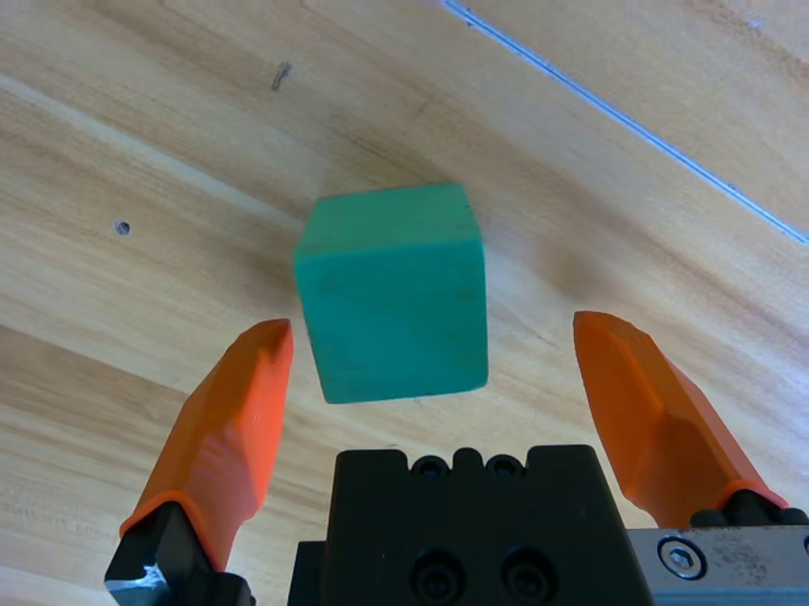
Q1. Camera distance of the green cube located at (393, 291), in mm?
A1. 106mm

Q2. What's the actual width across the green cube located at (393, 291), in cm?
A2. 3.9cm

